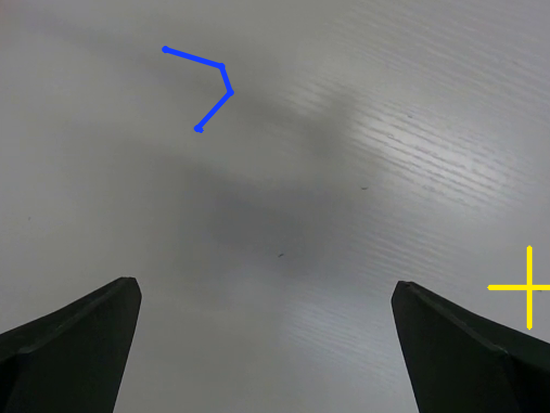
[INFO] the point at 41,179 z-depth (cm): 28.7
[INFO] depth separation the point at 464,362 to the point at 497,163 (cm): 15.6
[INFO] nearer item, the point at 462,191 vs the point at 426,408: point at 426,408
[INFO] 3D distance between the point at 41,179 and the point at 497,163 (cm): 29.1
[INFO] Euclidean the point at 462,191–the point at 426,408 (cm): 16.9
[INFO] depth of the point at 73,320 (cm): 10.1
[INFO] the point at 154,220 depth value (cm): 28.3
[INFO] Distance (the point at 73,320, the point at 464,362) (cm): 9.2
